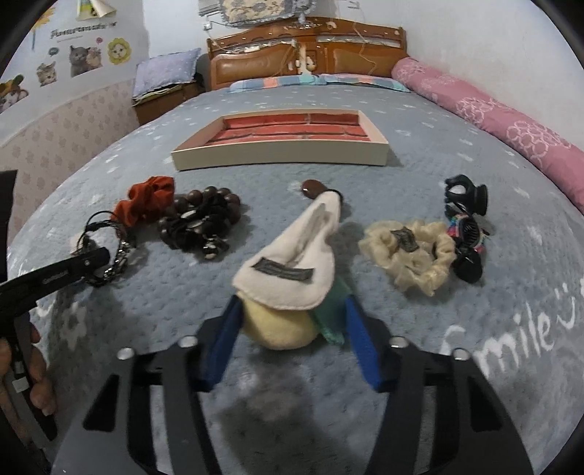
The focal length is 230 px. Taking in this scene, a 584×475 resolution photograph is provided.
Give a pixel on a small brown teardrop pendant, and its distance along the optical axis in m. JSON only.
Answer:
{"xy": [312, 187], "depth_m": 0.240}

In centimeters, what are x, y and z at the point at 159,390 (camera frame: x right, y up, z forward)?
(-8.0, -9.0, 9.4)

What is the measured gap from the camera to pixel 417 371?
5.4 cm

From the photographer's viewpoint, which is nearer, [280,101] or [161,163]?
[161,163]

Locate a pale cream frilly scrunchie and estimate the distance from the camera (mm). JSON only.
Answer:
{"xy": [414, 255], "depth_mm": 149}

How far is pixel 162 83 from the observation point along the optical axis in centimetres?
134.0

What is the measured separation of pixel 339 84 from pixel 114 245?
1.592 m

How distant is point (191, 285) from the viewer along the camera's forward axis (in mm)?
159

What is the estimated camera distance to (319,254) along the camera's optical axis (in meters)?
0.132

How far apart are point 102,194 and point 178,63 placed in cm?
186.8

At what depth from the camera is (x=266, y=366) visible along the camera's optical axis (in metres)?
0.109

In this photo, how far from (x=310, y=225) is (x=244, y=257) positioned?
6.4cm

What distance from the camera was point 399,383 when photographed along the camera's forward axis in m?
0.050

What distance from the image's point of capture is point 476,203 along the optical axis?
16.5 cm

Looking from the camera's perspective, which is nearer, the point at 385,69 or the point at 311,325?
the point at 311,325

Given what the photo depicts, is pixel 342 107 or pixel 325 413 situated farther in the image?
pixel 342 107

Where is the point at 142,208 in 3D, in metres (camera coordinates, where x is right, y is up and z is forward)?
(-0.163, 0.034, 0.203)

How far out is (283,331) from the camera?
10.1 centimetres

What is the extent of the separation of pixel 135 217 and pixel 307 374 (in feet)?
0.727
